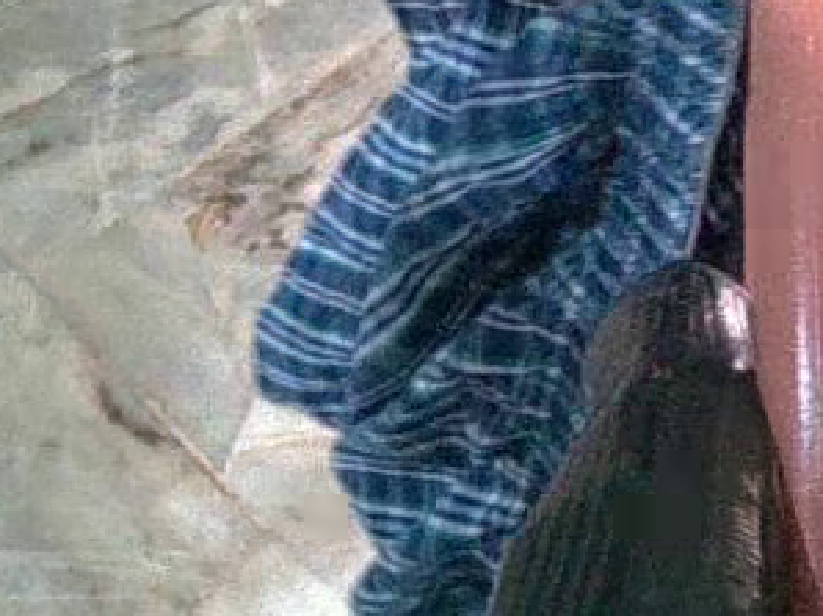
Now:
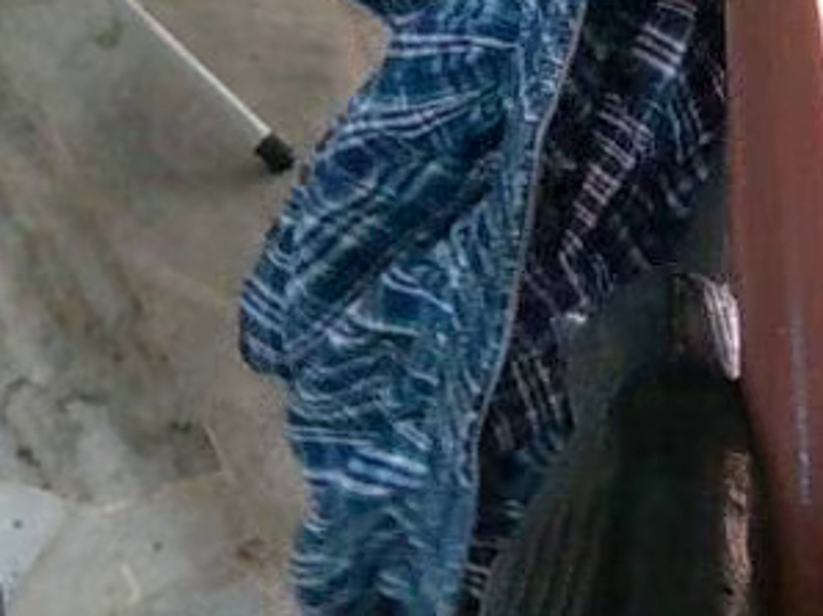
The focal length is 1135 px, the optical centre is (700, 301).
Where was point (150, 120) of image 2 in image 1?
out of view
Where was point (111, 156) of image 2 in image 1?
out of view
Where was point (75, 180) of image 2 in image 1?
out of view
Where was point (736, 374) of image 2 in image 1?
on the gripper
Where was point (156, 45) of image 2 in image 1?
out of view
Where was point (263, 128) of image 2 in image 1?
out of view
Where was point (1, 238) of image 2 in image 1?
out of view
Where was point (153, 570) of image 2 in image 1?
out of view
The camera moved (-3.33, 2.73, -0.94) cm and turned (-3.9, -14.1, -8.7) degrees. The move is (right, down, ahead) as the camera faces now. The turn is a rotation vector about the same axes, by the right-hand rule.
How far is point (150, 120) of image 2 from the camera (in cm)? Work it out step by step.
Same point in image 1: out of view, so can't triangulate
Depth: about 101.8 cm
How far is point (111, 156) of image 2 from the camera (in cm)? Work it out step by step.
Same point in image 1: out of view, so can't triangulate
Depth: about 98.2 cm
